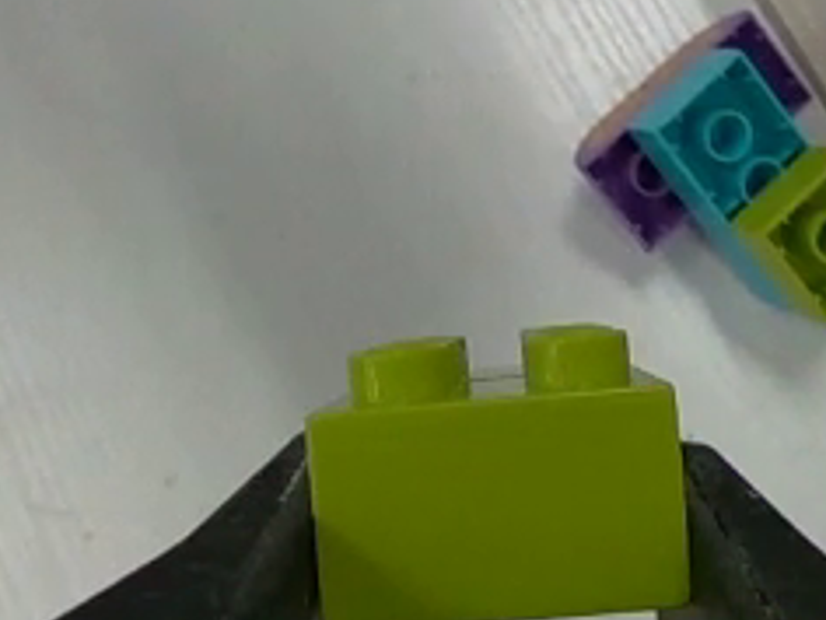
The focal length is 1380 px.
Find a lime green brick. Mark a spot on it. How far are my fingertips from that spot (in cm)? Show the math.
Where the fingertips would meet: pixel (502, 468), depth ≈ 14.9 cm
Lime green brick: pixel (495, 499), depth ≈ 11.6 cm
Forward = object depth − fingertip depth = 11.6 − 14.9 = -3.3 cm
Right of the fingertips ≈ -0.1 cm
Down from the fingertips ≈ -0.2 cm
Straight-line distance = √(forward² + right² + down²) = √((-3.3)² + (-0.1)² + (-0.2)²) = 3.3 cm
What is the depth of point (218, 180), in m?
0.398
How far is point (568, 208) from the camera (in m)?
0.390
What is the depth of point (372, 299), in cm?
38.7
